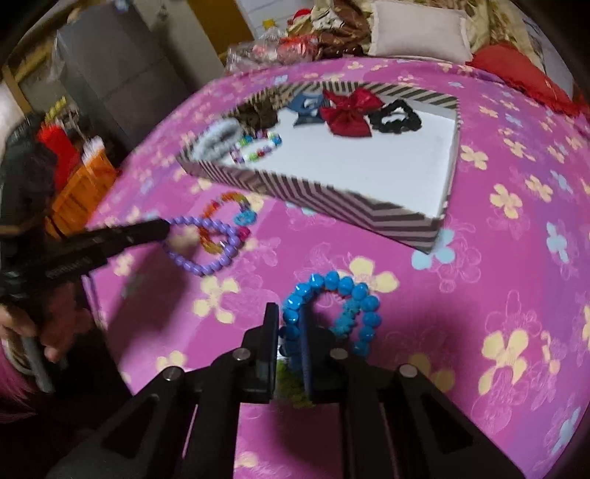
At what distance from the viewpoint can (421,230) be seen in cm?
11.8

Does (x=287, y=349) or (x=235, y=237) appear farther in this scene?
(x=235, y=237)

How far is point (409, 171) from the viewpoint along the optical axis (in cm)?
17.4

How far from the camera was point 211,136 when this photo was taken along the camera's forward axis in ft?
0.893

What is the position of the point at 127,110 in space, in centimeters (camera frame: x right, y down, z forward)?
(-90.7, -81.7, 86.8)

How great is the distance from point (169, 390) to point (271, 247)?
13.9 centimetres

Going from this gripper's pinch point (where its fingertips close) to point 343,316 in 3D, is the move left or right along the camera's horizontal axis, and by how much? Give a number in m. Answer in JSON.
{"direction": "right", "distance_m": 0.034}

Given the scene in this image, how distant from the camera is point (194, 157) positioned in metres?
0.276

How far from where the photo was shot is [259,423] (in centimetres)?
11.2

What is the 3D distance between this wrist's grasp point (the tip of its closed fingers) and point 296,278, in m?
0.036

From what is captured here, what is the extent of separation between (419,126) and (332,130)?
0.350 ft

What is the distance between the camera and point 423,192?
15.8 cm

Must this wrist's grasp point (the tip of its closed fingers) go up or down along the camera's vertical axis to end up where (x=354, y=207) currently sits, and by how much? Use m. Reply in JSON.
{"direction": "up", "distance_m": 0.066}

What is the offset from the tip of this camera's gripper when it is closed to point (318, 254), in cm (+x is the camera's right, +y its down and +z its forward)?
(2.3, -3.5, 3.4)

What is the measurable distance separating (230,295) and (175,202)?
0.189 meters

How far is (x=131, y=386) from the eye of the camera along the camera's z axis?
15.2 cm

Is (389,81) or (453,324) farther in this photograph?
(389,81)

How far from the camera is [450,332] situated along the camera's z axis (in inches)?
4.01

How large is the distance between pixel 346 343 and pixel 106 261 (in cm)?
15.9

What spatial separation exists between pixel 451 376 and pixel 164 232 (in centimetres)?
22.2

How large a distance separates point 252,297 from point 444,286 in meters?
0.135

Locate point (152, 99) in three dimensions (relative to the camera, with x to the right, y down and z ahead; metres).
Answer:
(-0.812, -0.943, 0.973)

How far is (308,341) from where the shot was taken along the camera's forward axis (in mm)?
84

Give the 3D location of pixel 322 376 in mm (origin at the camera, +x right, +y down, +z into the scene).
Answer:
(13, 42, 67)

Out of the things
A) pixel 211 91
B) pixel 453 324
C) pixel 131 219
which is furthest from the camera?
pixel 211 91

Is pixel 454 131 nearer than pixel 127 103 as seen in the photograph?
Yes

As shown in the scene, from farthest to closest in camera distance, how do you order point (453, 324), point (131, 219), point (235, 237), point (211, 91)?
point (211, 91), point (131, 219), point (235, 237), point (453, 324)
